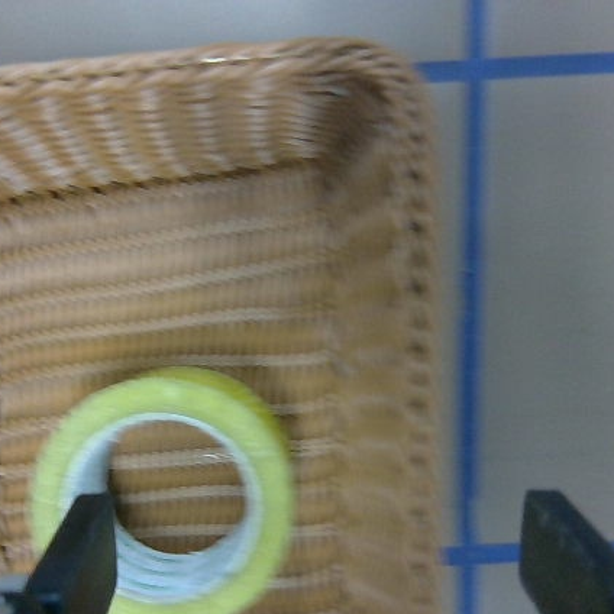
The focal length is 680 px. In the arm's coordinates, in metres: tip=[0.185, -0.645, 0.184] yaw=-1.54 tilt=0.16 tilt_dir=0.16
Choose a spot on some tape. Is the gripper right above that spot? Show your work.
Tape: at (171, 593)
Spot straight below the gripper: (308, 407)
Offset right in the image ≈ -0.060 m
Offset up in the image ≈ -0.074 m
Image right, in the arm's axes = (cos(yaw), sin(yaw)) = (cos(-1.54), sin(-1.54)) = (0.031, -1.000)
Image up, in the arm's axes = (-sin(yaw), cos(yaw)) = (1.000, 0.031)
Move = offset right × image right + offset up × image up = -0.060 × (0.031, -1.000) + (-0.074) × (1.000, 0.031) = (-0.076, 0.058) m
New position = tip + move = (0.185, -0.645) + (-0.076, 0.058) = (0.109, -0.587) m
Length of the move = √((-0.076)² + 0.058²) = 0.096 m
Lined up (within 0.02 m)? 0.096 ≥ 0.02, so no
